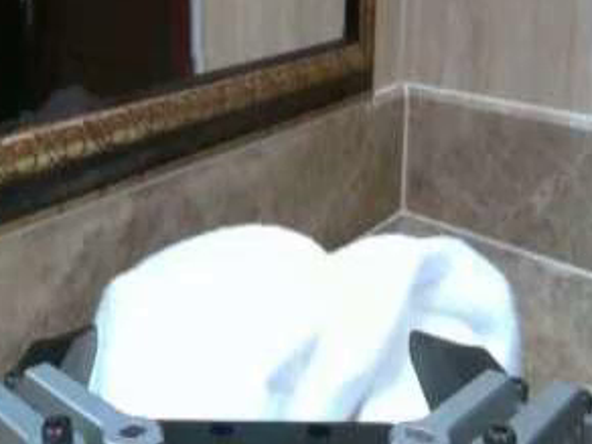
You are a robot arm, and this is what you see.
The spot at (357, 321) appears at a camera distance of 42.5 cm.
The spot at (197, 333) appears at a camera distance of 40.1 cm.
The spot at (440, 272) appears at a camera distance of 44.3 cm.
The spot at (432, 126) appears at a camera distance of 77.5 cm.
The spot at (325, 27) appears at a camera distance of 83.6 cm.
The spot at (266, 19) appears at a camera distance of 89.3 cm.
